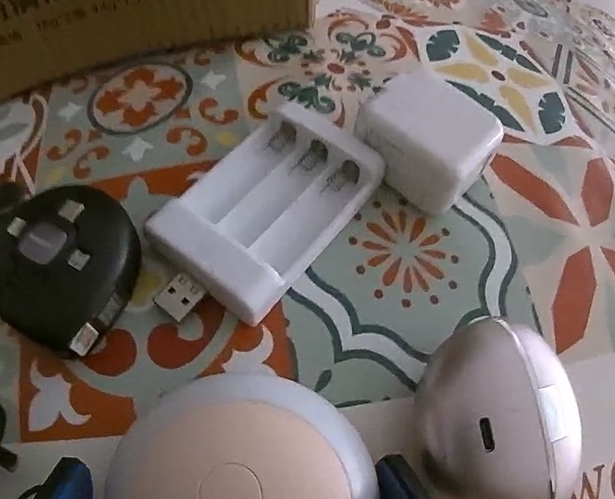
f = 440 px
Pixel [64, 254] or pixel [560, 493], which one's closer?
Should be pixel [560, 493].
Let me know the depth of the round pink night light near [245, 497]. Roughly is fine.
Roughly 82mm.
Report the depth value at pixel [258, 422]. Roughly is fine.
Somewhere near 91mm.
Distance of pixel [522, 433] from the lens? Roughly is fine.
97mm or so.
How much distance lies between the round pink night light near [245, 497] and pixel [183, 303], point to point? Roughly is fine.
69mm or so.
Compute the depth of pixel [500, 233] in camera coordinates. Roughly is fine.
161mm from the camera.
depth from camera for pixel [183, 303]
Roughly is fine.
Somewhere near 135mm.
